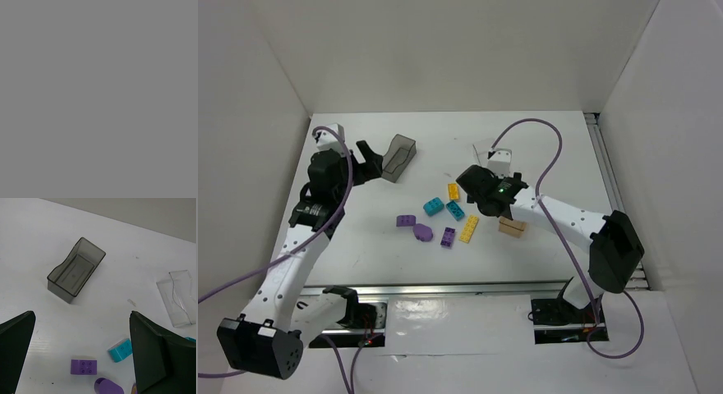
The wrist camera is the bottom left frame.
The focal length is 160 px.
The grey tub at x=76, y=271: nearer than 600 mm to the end effector's fingertips? Reply YES or NO.
Answer:
YES.
